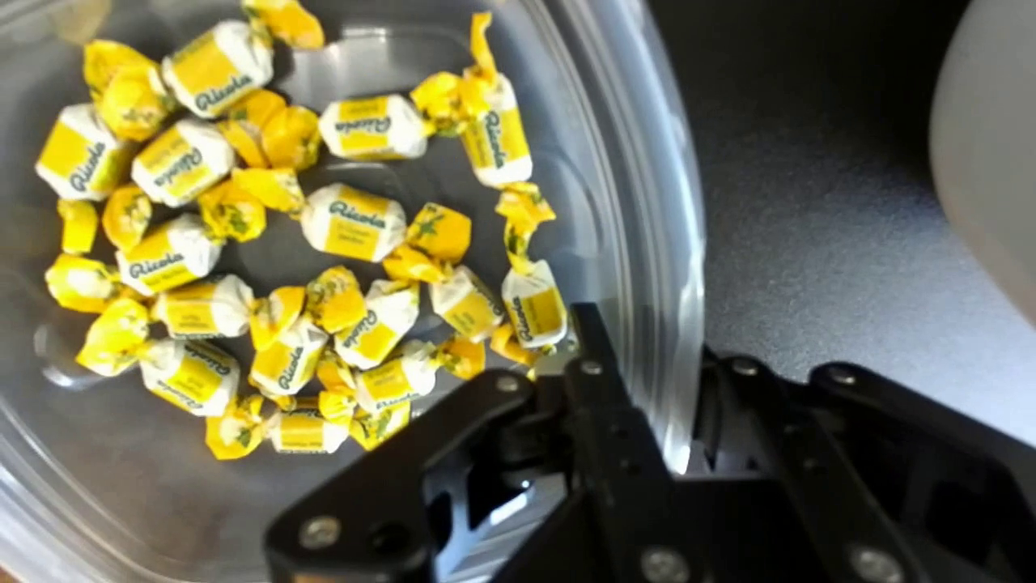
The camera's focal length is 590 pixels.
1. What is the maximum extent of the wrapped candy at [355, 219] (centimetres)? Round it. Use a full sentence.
The real-world length of the wrapped candy at [355, 219] comes to approximately 3 centimetres.
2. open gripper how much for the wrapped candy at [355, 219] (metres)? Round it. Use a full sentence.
The width across the wrapped candy at [355, 219] works out to 0.02 metres.
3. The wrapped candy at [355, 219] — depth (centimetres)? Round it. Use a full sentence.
The wrapped candy at [355, 219] lies at roughly 17 centimetres from the camera.
